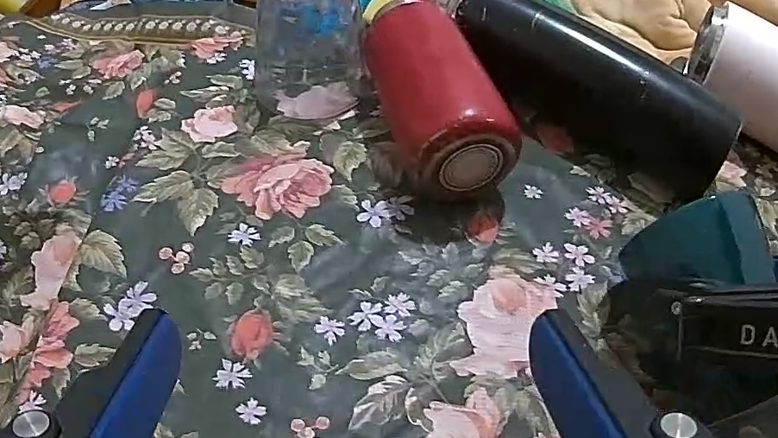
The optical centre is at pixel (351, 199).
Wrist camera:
In the camera's frame, with x right, y up, z backward, what is the (x, y, z) position of the red bottle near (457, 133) in cm?
(4.6, 2.0, -23.7)
